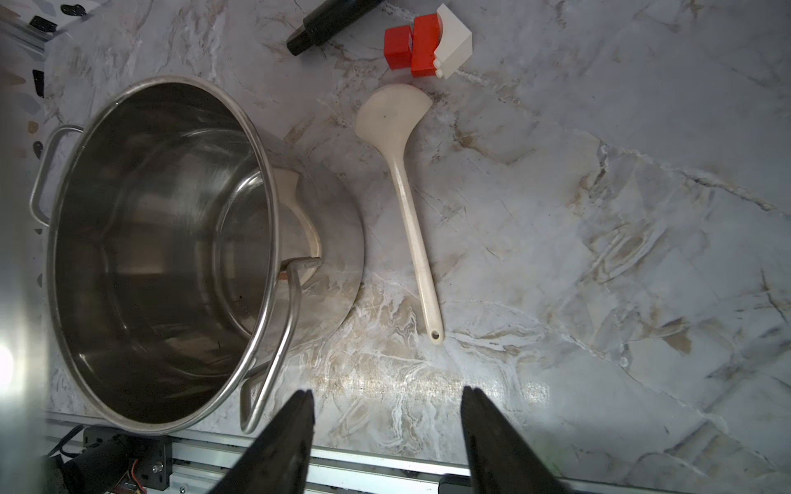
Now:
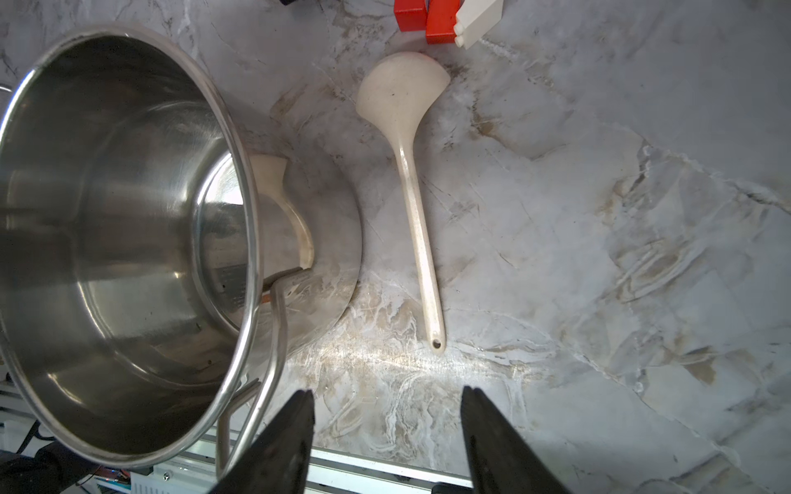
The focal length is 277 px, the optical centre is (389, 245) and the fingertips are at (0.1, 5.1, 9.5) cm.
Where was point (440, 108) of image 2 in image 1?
[426, 128]
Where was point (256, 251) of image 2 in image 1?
[276, 235]
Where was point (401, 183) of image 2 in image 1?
[396, 191]
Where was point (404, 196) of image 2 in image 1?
[398, 201]
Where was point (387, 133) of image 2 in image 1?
[381, 149]
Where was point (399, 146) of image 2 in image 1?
[392, 158]
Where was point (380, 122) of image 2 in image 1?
[375, 140]
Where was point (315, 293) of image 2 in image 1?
[322, 291]
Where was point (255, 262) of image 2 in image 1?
[275, 244]
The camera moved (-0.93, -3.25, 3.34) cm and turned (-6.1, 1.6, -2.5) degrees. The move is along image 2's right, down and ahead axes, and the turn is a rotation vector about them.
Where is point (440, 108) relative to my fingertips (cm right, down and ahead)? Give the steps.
In image 1: (426, 128)
Lens distortion: small
With the camera's turn undone = (426, 128) rotated by (6.1, -1.6, 2.5) degrees = (426, 94)
Disparity in x = 426 - 440 = -14 px
Pixels from centre = 426 - 389 = 37 px
Depth = (focal length * move right - pixels from centre * move ahead) / disparity = (277 * (-0.93) - 37 * 3.34) / (-14) = (-257.61 - 123.58) / (-14) = -381.19 / (-14) = 27.2 cm
Right of the camera ≈ 5.0 cm
Down from the camera ≈ -12.6 cm
Offset = (right, down, depth) - fingertips = (5.0, -12.6, 27.2) - (0.1, 5.1, 9.5) = (4.9, -17.7, 17.7) cm
If I closed now, would that point be between the fingertips? no
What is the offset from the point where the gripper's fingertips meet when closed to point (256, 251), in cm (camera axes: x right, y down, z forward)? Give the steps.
In image 1: (276, 235)
Lens distortion: small
With the camera's turn undone = (276, 235) rotated by (6.1, -1.6, 2.5) degrees = (267, 200)
Disparity in y = 200 - 251 = -51 px
Pixels from centre = 200 - 245 = -45 px
Depth = (focal length * move down - pixels from centre * move ahead) / disparity = (277 * (-3.25) - (-45) * 3.34) / (-51) = (-900.25 - (-150.3)) / (-51) = -749.95 / (-51) = 14.7 cm
Right of the camera = (x - centre x) * depth / focal length = (256 - 389) * 14.7 / 277 = -7.1 cm
Down from the camera = (y - centre y) * depth / focal length = (251 - 245) * 14.7 / 277 = 0.3 cm
Offset = (right, down, depth) - fingertips = (-7.1, 0.3, 14.7) - (0.1, 5.1, 9.5) = (-7.2, -4.8, 5.2) cm
If I closed now, would that point be between the fingertips? no
